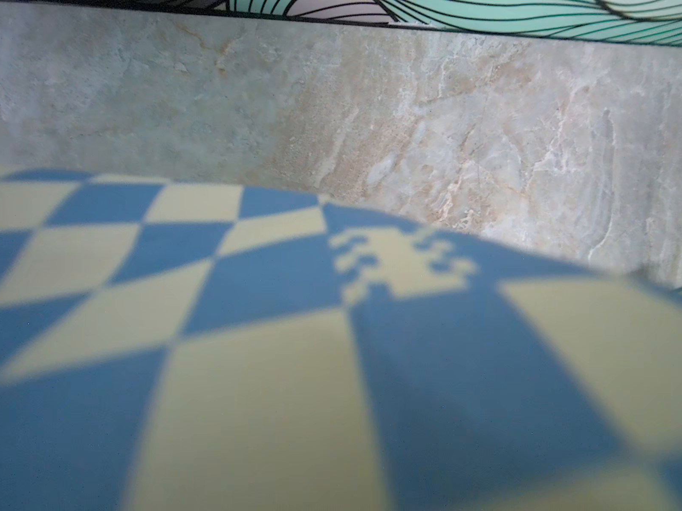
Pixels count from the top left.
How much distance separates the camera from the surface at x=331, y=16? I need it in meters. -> Approx. 0.272 m.
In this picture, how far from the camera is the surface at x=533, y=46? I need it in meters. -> Approx. 0.294 m.
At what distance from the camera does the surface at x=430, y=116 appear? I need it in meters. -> Approx. 0.270 m.
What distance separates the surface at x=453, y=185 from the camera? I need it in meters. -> Approx. 0.265 m.
